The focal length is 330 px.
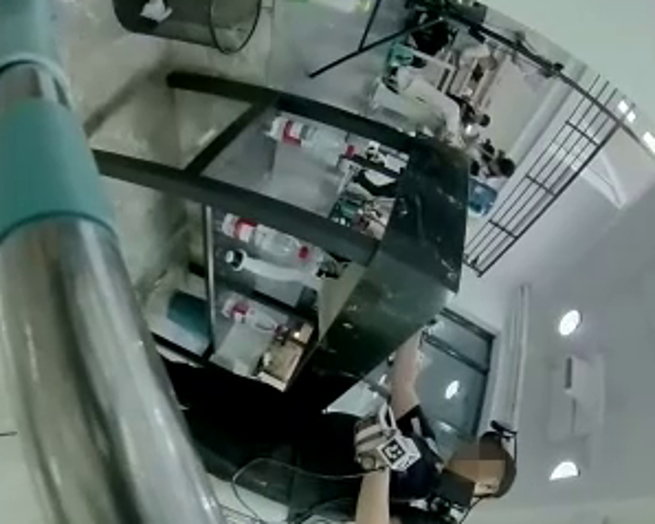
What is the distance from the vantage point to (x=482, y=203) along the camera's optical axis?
2.833 ft

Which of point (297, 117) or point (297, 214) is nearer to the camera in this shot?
point (297, 214)

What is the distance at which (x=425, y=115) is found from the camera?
332.5 centimetres

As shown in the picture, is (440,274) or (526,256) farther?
(526,256)

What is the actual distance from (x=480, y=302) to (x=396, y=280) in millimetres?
8267

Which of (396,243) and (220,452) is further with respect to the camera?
(220,452)

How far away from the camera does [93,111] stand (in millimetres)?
682

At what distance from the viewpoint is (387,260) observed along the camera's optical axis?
22.39 inches

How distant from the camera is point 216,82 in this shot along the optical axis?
918 mm

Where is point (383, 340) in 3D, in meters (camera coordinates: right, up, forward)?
(0.121, -0.157, 0.699)

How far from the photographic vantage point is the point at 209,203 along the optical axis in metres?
0.609

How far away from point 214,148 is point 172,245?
2.567 feet

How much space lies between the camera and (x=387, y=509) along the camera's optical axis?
714mm

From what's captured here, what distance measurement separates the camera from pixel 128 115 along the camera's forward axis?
2.676ft

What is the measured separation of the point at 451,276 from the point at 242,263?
59.9 cm

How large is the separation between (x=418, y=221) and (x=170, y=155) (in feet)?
2.844

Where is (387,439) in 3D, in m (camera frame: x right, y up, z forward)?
(0.170, -0.421, 0.757)
